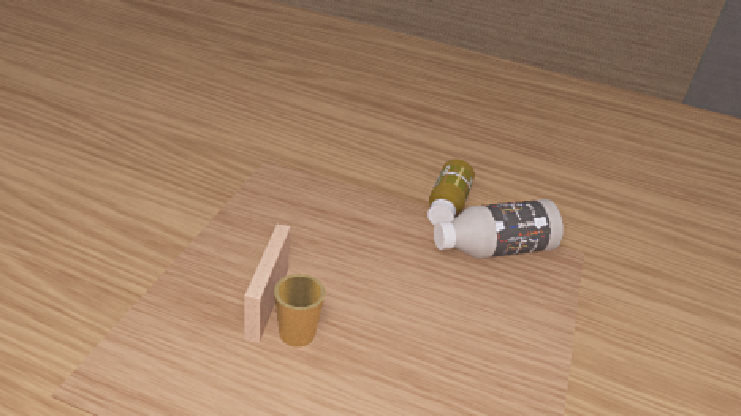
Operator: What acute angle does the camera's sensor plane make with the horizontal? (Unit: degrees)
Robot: 53°
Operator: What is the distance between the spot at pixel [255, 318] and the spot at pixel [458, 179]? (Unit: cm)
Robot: 31.9 centimeters
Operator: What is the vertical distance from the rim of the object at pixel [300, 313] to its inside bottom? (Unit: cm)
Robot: 5.3 centimeters
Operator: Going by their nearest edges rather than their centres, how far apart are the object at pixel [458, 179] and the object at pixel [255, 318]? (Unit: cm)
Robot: 17.8 centimeters
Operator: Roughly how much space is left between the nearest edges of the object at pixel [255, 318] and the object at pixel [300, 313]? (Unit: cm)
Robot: 0.8 centimeters
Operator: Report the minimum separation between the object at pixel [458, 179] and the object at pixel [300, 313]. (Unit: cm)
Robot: 20.4 centimeters
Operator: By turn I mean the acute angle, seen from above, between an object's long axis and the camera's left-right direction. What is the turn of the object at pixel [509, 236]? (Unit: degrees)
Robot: 16°
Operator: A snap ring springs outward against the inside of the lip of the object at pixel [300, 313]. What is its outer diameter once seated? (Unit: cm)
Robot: 3.9 centimeters
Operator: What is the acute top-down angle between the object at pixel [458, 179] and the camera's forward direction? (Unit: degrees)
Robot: 13°
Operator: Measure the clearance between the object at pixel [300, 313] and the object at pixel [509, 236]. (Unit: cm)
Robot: 16.5 centimeters
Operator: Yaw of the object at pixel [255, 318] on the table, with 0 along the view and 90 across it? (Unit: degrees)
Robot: 5°
